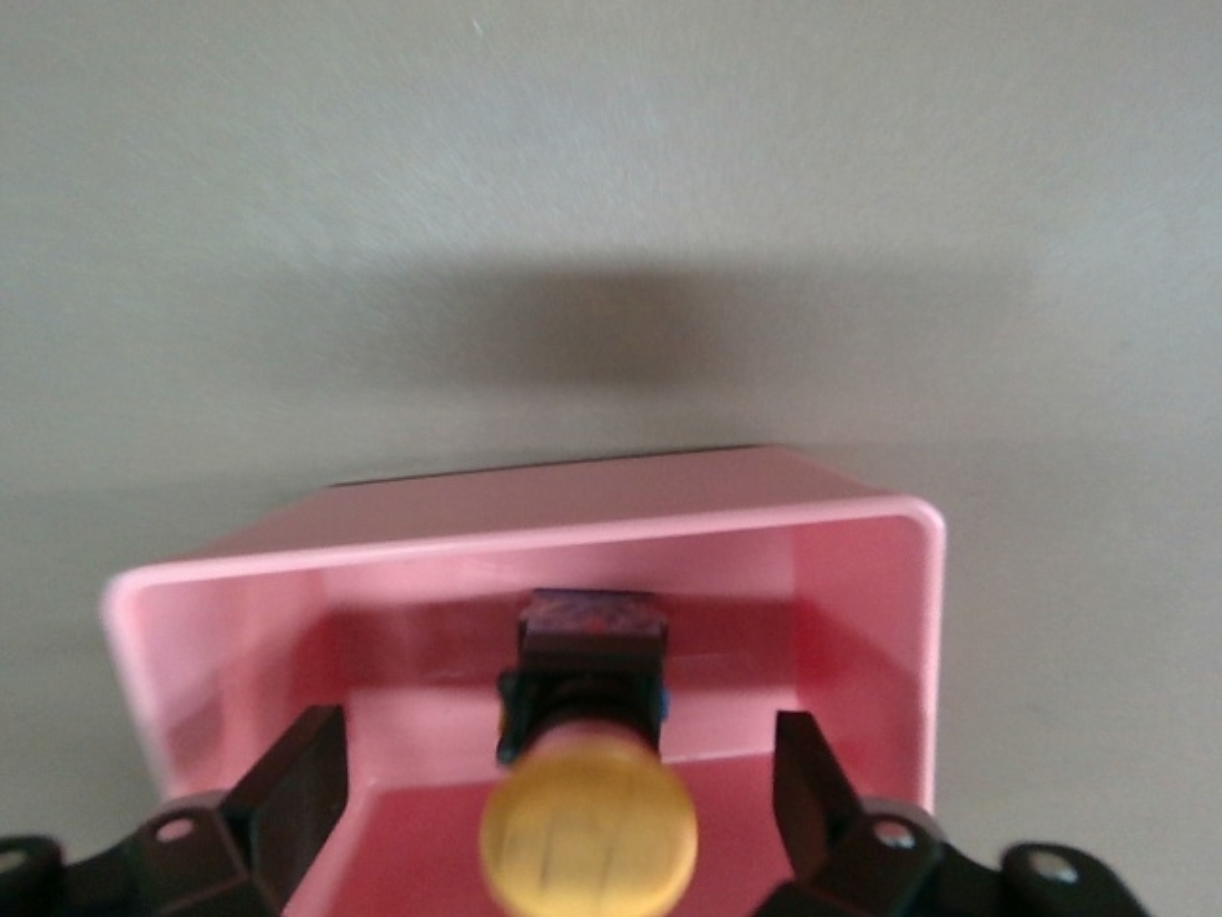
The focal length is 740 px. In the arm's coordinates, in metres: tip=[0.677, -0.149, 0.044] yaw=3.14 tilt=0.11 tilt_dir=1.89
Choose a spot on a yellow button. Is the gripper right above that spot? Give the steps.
Yellow button: pixel (590, 830)
Going straight down, the gripper lands at: (567, 730)
Gap right in the image ≈ 0.005 m
Gap up in the image ≈ 0.004 m
Image right, in the arm's axes = (cos(yaw), sin(yaw)) = (cos(3.14), sin(3.14)) = (-1.000, 0.002)
Image up, in the arm's axes = (-sin(yaw), cos(yaw)) = (-0.002, -1.000)
Move = gap right × image right + gap up × image up = 0.005 × (-1.000, 0.002) + 0.004 × (-0.002, -1.000) = (-0.005, -0.004) m
Target = tip + move = (0.677, -0.149) + (-0.005, -0.004) = (0.672, -0.153) m
Distance to move = √((-0.005)² + (-0.004)²) = 0.006 m
Lined up (within 0.02 m)? 0.006 < 0.02, so yes
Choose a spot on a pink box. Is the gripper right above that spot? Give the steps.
Pink box: pixel (860, 631)
Going straight down, the gripper lands at: (567, 730)
Gap right in the image ≈ 0.068 m
Gap up in the image ≈ 0.018 m
Image right, in the arm's axes = (cos(yaw), sin(yaw)) = (cos(3.14), sin(3.14)) = (-1.000, 0.002)
Image up, in the arm's axes = (-sin(yaw), cos(yaw)) = (-0.002, -1.000)
Move = gap right × image right + gap up × image up = 0.068 × (-1.000, 0.002) + 0.018 × (-0.002, -1.000) = (-0.068, -0.018) m
Target = tip + move = (0.677, -0.149) + (-0.068, -0.018) = (0.609, -0.167) m
Distance to move = √((-0.068)² + (-0.018)²) = 0.070 m
Lined up (within 0.02 m)? 0.070 ≥ 0.02, so no
